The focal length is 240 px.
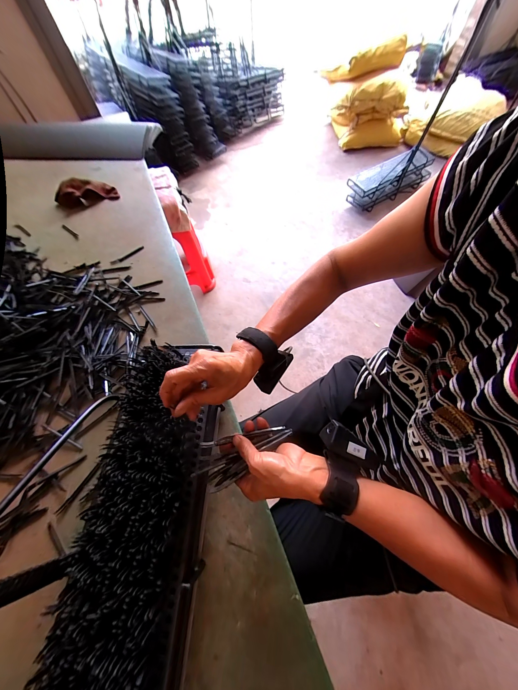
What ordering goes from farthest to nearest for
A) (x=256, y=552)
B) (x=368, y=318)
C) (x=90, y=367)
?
(x=368, y=318)
(x=90, y=367)
(x=256, y=552)

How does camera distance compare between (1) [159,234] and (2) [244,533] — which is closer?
(2) [244,533]

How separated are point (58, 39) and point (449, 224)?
1.865m

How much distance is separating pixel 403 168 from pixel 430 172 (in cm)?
29.2

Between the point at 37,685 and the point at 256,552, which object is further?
the point at 256,552

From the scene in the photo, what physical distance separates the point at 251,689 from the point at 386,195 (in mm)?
1965

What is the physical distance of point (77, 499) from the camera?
0.400 m

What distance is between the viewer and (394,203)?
1549 millimetres

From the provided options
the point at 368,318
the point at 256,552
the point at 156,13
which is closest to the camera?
the point at 256,552

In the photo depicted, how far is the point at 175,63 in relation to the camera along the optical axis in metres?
1.214

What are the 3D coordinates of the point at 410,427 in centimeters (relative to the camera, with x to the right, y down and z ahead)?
(17.4, 9.6, 28.0)

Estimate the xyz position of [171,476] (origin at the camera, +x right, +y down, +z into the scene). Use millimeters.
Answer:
(-111, 168, 308)

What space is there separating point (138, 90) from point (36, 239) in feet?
3.883

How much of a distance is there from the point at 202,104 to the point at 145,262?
4.575 ft

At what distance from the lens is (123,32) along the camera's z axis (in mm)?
1503

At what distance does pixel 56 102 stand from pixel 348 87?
171.3 centimetres

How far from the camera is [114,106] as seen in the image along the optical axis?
143.5cm

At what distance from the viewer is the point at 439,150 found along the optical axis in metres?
1.702

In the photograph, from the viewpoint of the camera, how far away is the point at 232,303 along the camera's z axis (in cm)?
125.2

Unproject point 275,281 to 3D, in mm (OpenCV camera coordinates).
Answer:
(89, -340, 1305)

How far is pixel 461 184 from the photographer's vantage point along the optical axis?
0.668 feet

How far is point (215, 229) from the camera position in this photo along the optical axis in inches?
58.18

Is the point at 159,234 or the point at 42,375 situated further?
the point at 159,234
